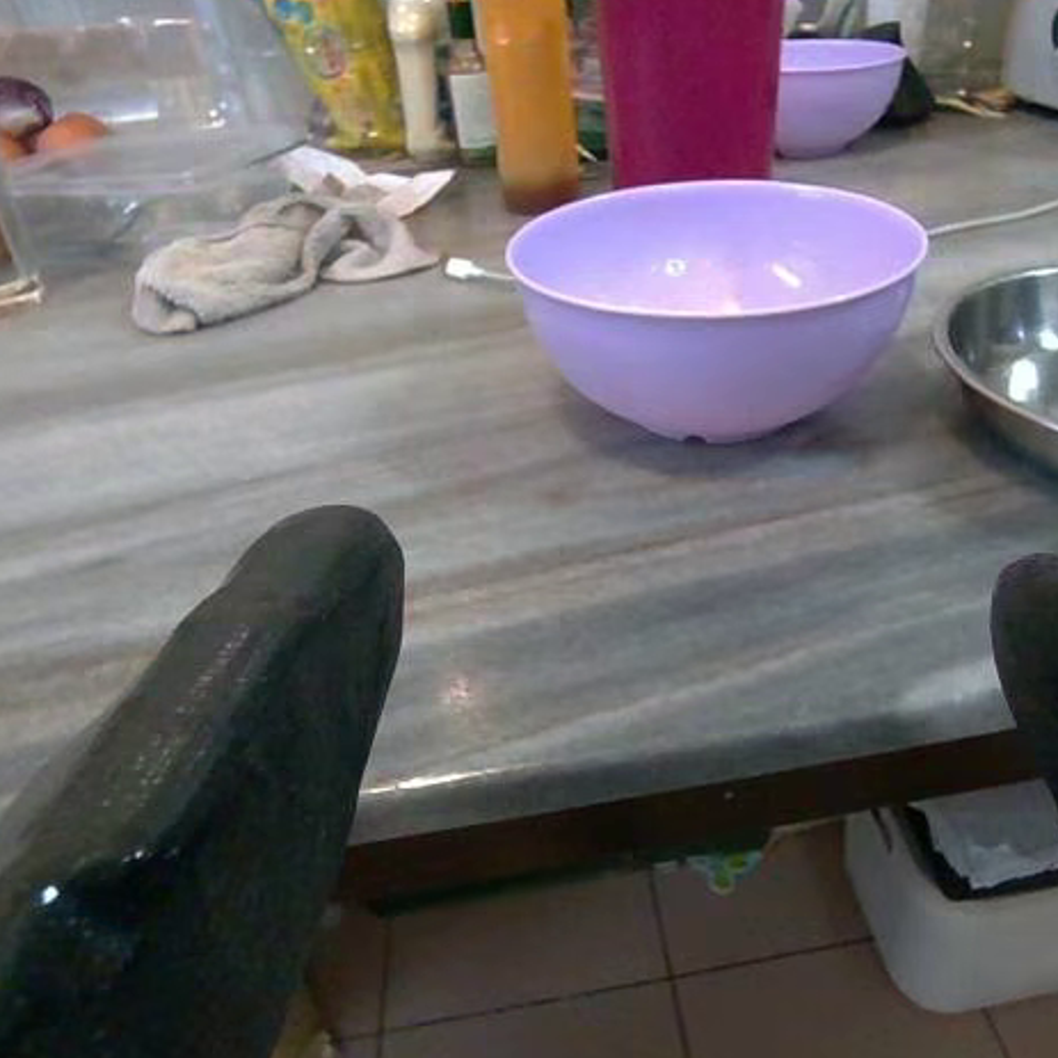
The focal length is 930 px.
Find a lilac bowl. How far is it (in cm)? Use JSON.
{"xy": [766, 337], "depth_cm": 25.4}
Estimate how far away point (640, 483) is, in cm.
29.5
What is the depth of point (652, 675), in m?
0.22
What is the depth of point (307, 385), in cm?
37.2
